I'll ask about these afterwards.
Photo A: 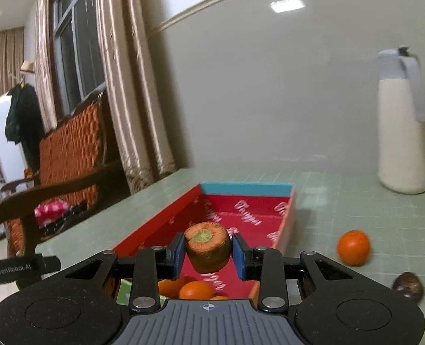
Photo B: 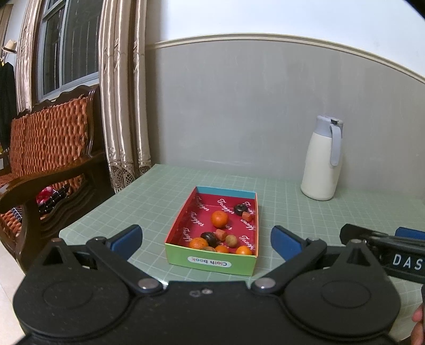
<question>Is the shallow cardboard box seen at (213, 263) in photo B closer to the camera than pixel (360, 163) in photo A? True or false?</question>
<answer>true</answer>
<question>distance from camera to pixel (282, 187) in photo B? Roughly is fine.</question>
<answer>666 mm</answer>
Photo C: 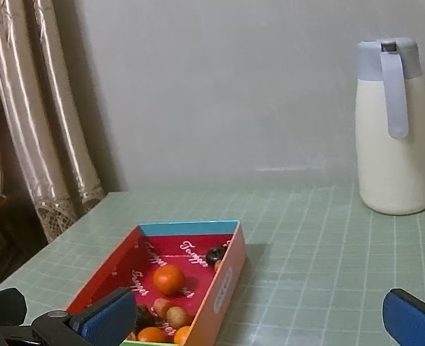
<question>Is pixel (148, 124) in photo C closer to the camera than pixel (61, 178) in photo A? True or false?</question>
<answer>true</answer>
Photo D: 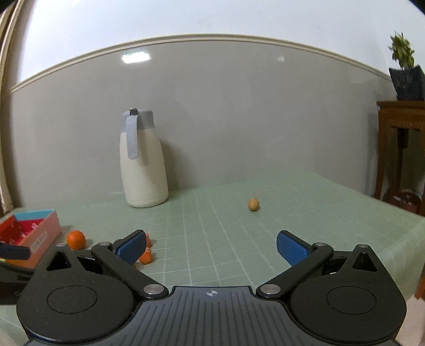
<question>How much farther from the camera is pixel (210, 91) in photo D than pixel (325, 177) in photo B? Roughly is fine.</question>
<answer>93 mm</answer>
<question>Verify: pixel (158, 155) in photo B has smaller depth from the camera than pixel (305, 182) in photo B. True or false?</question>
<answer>false</answer>
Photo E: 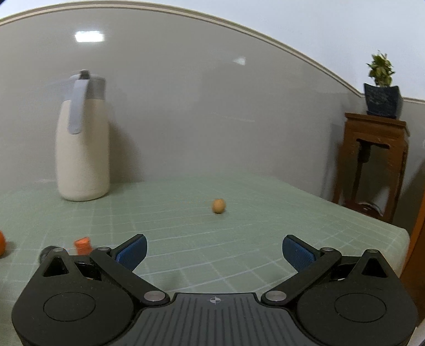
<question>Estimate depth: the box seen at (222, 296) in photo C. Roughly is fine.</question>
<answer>413 mm</answer>
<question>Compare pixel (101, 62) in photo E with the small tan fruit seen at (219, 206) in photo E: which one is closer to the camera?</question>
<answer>the small tan fruit seen at (219, 206) in photo E</answer>
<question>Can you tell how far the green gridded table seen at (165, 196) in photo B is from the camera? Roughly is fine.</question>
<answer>601 mm</answer>
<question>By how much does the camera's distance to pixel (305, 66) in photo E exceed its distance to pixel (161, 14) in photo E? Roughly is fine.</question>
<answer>293 mm</answer>
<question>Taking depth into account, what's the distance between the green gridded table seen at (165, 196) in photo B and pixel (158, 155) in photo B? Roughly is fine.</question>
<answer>350 mm</answer>
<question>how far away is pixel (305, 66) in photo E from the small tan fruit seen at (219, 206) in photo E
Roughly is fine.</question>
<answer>791 mm</answer>
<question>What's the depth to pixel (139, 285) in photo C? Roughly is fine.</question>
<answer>517 mm</answer>
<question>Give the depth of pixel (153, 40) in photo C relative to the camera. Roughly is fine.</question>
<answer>780 mm</answer>
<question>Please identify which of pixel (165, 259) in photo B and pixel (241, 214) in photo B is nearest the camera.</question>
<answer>pixel (165, 259) in photo B</answer>
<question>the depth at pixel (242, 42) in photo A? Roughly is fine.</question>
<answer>543 mm</answer>
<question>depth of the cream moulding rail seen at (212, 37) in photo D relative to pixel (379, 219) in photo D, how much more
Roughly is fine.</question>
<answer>270 mm</answer>
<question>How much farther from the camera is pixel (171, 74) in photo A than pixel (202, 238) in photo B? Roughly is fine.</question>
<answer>331 mm</answer>
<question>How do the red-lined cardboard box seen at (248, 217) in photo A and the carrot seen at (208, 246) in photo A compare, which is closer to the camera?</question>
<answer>the carrot</answer>
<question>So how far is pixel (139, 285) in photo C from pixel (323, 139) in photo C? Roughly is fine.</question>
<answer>429 mm</answer>
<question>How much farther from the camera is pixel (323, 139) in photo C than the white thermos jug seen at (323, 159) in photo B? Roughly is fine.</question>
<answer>173 mm</answer>
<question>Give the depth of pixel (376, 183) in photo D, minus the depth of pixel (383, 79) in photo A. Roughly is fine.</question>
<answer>467 mm</answer>
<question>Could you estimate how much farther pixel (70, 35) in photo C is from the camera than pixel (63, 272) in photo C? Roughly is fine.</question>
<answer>271 mm</answer>
